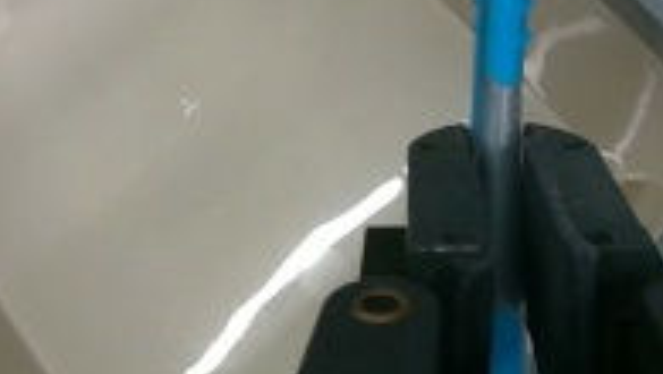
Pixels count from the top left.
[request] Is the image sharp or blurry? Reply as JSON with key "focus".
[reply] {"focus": "blurry"}
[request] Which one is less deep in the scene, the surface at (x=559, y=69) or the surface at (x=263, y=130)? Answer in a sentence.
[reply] The nearer to the camera, of the surface at (x=559, y=69) and the surface at (x=263, y=130), is the surface at (x=559, y=69).
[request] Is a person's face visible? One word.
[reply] No
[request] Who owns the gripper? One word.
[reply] Unknown
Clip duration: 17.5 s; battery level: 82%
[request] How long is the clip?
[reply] 17.5 seconds
